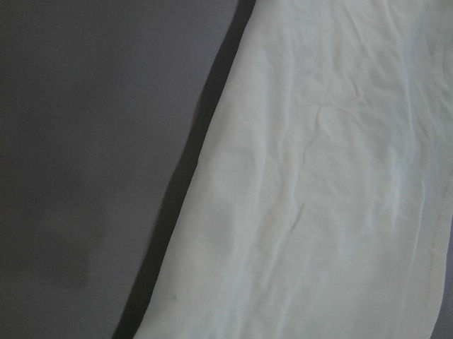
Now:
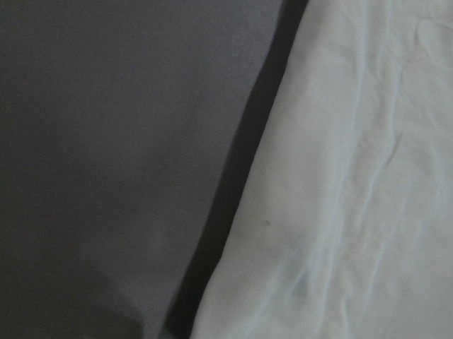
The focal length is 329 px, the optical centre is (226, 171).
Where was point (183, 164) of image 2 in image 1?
[110, 253]
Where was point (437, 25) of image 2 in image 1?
[336, 109]
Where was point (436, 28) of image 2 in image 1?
[335, 112]
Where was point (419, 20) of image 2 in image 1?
[318, 109]
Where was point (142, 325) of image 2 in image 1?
out of view
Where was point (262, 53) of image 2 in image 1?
[176, 156]
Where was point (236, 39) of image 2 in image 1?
[153, 149]
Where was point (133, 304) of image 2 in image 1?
out of view
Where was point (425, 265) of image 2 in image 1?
[331, 308]
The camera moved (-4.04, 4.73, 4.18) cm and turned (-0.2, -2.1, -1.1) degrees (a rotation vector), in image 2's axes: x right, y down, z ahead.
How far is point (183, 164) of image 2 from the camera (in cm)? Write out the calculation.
In image 1: (110, 253)
Lens distortion: small
With the camera's turn undone = (110, 253) rotated by (0.2, 2.1, 1.1) degrees = (122, 249)
Disparity in y = 249 - 164 = 85 px
Pixels from centre = 249 - 171 = 78 px
Depth = (focal length * move down - pixels from centre * move ahead) / disparity = (329 * 4.73 - 78 * 4.18) / 85 = (1556.17 - 326.04) / 85 = 1230.13 / 85 = 14.5 cm
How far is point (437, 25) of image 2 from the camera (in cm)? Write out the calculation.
In image 1: (336, 109)
Lens distortion: small
With the camera's turn undone = (336, 109) rotated by (0.2, 2.1, 1.1) degrees = (351, 109)
Disparity in x = 351 - 437 = -86 px
Pixels from centre = 351 - 226 = 125 px
Depth = (focal length * move right - pixels from centre * move ahead) / disparity = (329 * (-4.04) - 125 * 4.18) / (-86) = (-1329.16 - 522.5) / (-86) = -1851.66 / (-86) = 21.5 cm
